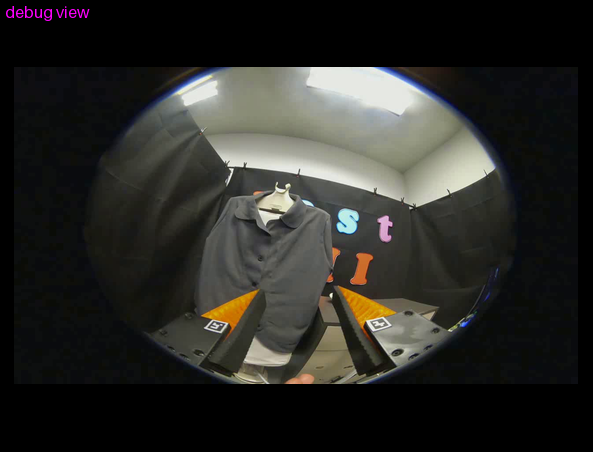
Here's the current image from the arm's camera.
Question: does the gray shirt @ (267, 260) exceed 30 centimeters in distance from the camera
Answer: Yes

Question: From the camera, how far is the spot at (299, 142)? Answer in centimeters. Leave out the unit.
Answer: 231.4

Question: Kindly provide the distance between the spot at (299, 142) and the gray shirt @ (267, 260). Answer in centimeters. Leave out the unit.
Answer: 282.0

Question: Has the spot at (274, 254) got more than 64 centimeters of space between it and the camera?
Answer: No

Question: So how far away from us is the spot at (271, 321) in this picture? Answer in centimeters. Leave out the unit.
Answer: 37.8

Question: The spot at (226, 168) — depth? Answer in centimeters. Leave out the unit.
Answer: 131.3

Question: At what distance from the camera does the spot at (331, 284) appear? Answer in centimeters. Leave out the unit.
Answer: 110.7

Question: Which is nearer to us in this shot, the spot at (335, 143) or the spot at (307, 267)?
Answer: spot at (307, 267)

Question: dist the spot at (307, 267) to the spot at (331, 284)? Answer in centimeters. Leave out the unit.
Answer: 78.8

